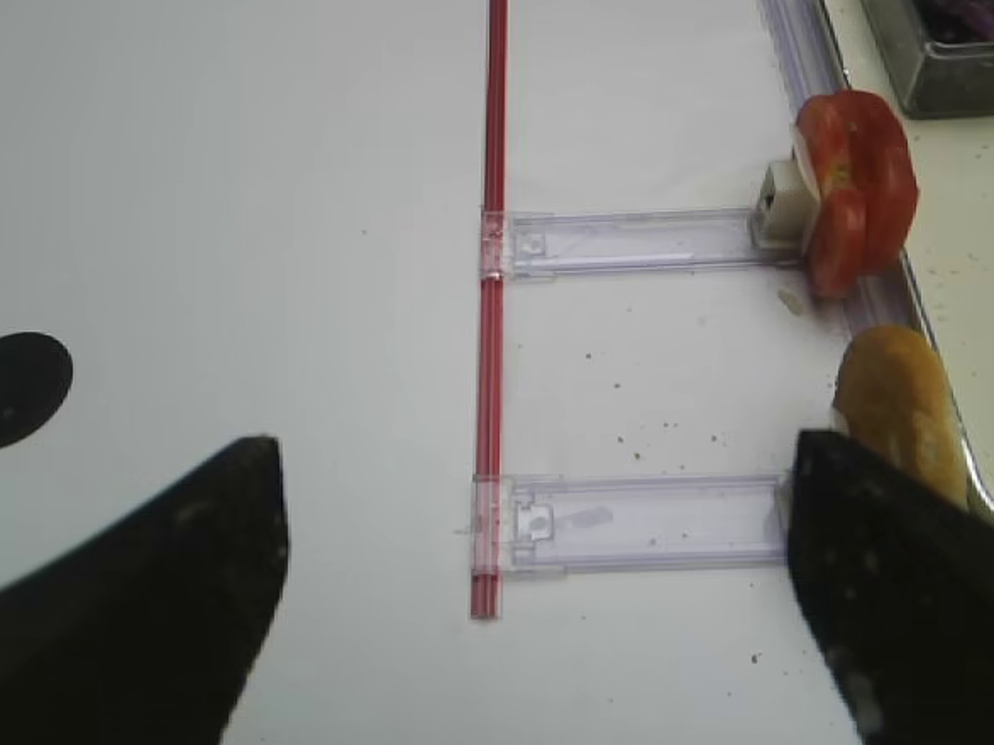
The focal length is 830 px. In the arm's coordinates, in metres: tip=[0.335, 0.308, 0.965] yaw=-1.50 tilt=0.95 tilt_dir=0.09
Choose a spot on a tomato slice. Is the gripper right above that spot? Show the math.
Tomato slice: pixel (839, 244)
Where the gripper would land: (545, 702)
Error right in the image ≈ 0.124 m
Error up in the image ≈ 0.163 m
Image right, in the arm's axes = (cos(yaw), sin(yaw)) = (cos(-1.50), sin(-1.50)) = (0.071, -0.997)
Image up, in the arm's axes = (-sin(yaw), cos(yaw)) = (0.997, 0.071)
Move = error right × image right + error up × image up = 0.124 × (0.071, -0.997) + 0.163 × (0.997, 0.071) = (0.171, -0.112) m
Goal = tip + move = (0.335, 0.308) + (0.171, -0.112) = (0.506, 0.196) m
Length of the move = √(0.171² + (-0.112)²) = 0.204 m
Lined up (within 0.02 m)? 0.204 ≥ 0.02, so no
